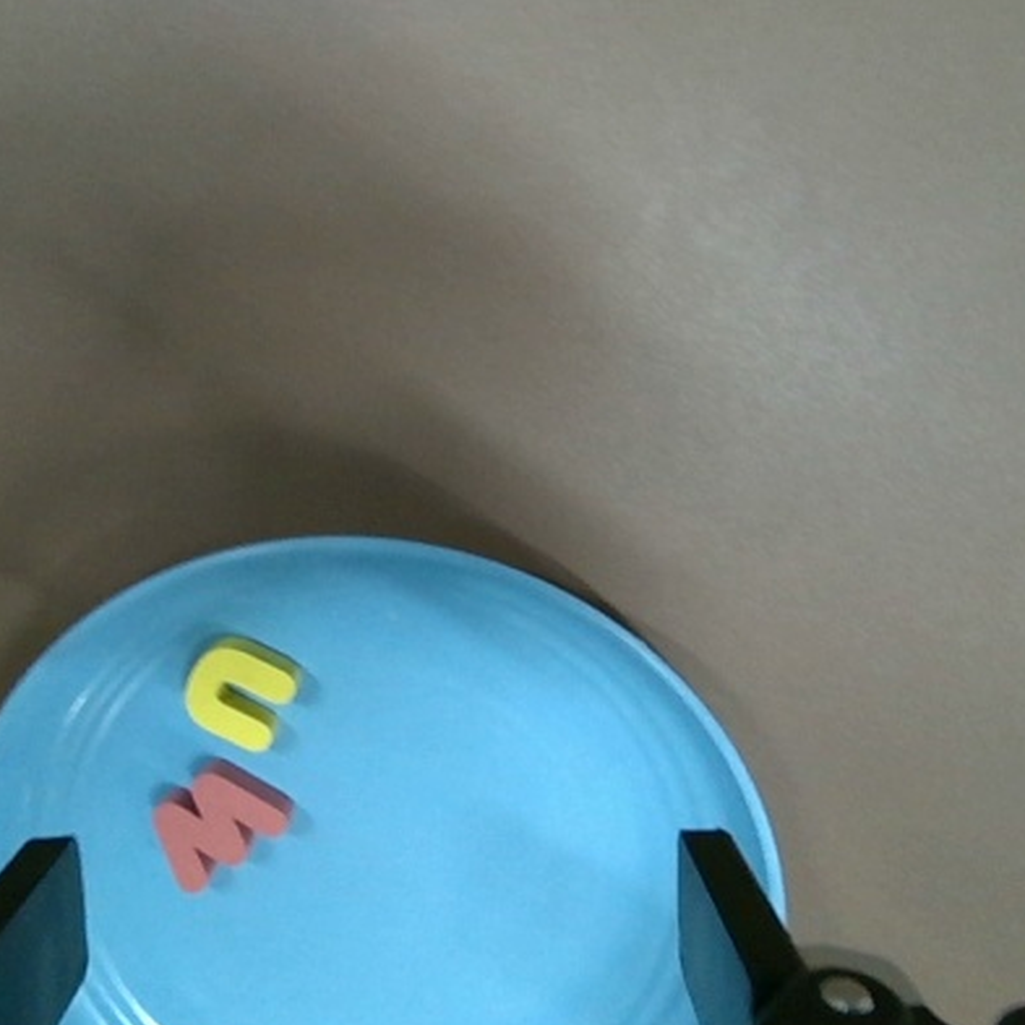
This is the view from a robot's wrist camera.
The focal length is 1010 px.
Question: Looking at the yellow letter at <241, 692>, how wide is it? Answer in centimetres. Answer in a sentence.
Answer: The true width of the yellow letter at <241, 692> is 2.2 centimetres.

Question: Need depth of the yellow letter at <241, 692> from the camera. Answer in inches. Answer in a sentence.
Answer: The yellow letter at <241, 692> is at a depth of 9.6 inches.

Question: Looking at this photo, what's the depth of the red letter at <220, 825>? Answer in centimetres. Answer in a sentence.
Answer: The red letter at <220, 825> has a depth from the camera of 24.8 centimetres.

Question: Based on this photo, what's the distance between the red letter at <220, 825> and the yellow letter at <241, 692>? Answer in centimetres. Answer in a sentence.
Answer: From the red letter at <220, 825> to the yellow letter at <241, 692> it is 3.4 centimetres.

